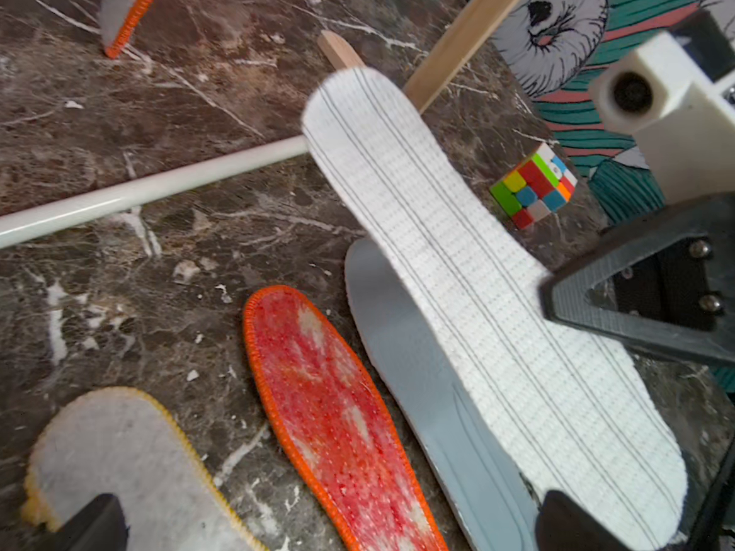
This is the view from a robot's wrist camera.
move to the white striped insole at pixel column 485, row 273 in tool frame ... right 6.2 centimetres, up 1.3 centimetres and forward 8.5 centimetres
